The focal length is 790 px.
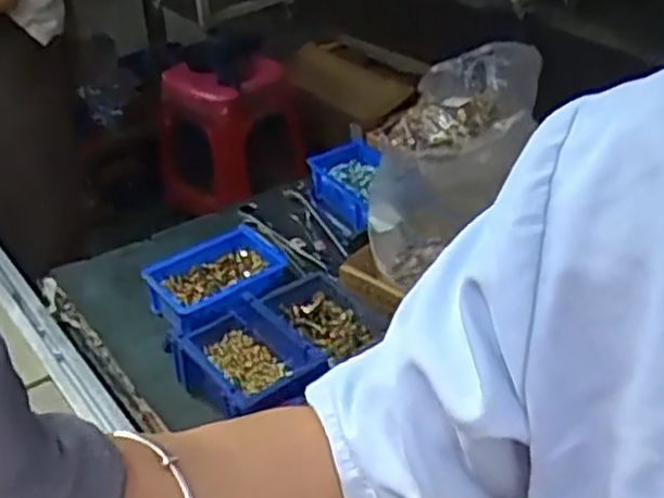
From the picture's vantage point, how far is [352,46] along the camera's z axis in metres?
2.81

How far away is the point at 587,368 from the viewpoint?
0.28 m

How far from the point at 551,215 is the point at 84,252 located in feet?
7.36

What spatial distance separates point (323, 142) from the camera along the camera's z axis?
261.0cm

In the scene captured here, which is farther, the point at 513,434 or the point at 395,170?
the point at 395,170

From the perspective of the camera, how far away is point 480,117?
1131 millimetres

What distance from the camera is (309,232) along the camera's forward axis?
1.07 m

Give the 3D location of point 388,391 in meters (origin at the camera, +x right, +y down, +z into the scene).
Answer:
(0.025, 0.062, 0.343)

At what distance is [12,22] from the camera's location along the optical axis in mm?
1389

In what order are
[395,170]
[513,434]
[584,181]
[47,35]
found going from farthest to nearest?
[47,35] > [395,170] > [513,434] > [584,181]

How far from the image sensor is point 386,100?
263.3cm

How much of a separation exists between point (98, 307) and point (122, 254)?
11.8 centimetres

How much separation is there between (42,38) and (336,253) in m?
0.79

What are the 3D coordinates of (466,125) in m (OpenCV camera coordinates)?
(0.190, -0.174, 1.111)

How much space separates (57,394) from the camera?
87.1cm

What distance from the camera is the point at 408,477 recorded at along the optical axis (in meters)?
0.33

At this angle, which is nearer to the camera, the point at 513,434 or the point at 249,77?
the point at 513,434

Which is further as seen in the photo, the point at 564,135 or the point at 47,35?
the point at 47,35

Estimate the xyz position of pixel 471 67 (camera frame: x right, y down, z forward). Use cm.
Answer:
(21.7, -28.2, 122.7)

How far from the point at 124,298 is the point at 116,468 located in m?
0.71

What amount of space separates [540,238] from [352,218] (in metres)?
0.79

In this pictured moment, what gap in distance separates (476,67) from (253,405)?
72.3cm

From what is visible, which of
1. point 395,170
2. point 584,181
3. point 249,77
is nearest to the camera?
point 584,181
